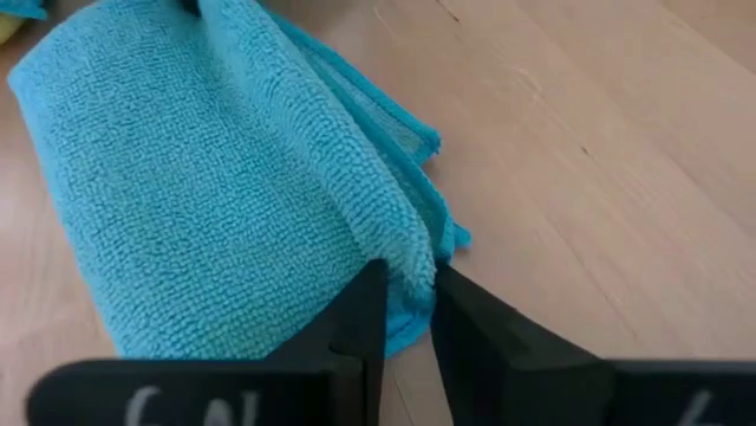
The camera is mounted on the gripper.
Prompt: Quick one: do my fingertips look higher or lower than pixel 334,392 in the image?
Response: higher

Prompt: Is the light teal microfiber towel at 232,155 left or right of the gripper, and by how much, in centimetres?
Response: 5.6 centimetres to the left

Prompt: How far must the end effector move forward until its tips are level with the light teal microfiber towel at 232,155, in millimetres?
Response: approx. 24 millimetres

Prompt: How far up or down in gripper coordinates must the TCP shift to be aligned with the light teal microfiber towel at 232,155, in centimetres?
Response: 3.0 centimetres up

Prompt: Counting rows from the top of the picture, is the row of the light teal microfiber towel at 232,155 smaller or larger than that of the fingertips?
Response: smaller

